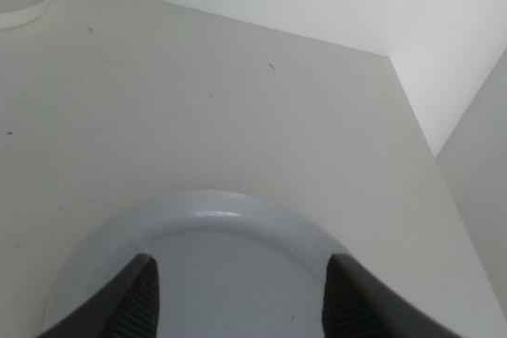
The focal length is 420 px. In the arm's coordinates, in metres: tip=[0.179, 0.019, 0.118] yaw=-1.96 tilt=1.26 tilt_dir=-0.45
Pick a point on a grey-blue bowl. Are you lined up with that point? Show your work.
Grey-blue bowl: at (203, 234)
Going straight down, the gripper lands: below the image
Offset right in the image ≈ 0.001 m
Offset up in the image ≈ 0.119 m
Image right, in the arm's axes = (cos(yaw), sin(yaw)) = (cos(-1.96), sin(-1.96)) = (-0.379, -0.925)
Image up, in the arm's axes = (-sin(yaw), cos(yaw)) = (0.925, -0.379)
Move = offset right · image right + offset up · image up = 0.001 · (-0.379, -0.925) + 0.119 · (0.925, -0.379) = (0.110, -0.046) m
Goal = tip + move = (0.179, 0.019) + (0.110, -0.046) = (0.289, -0.027) m
Distance to move = √(0.110² + (-0.046)²) = 0.119 m
Lined up (within 0.02 m)? 0.119 ≥ 0.02, so no
